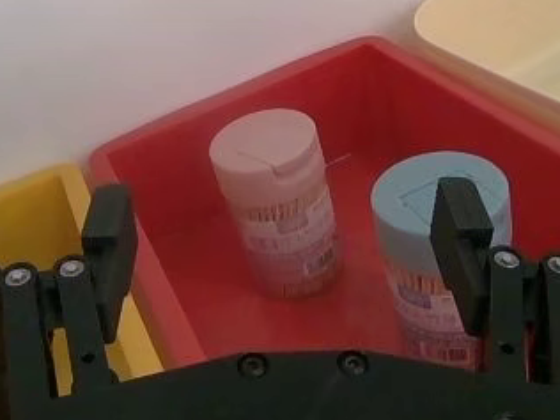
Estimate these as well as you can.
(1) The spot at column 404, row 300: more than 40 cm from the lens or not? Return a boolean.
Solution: False
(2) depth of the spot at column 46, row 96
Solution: About 34.4 cm.
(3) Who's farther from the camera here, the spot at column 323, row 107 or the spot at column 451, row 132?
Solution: The spot at column 323, row 107, by depth.
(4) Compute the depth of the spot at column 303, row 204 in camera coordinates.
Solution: Depth: 31.8 cm.
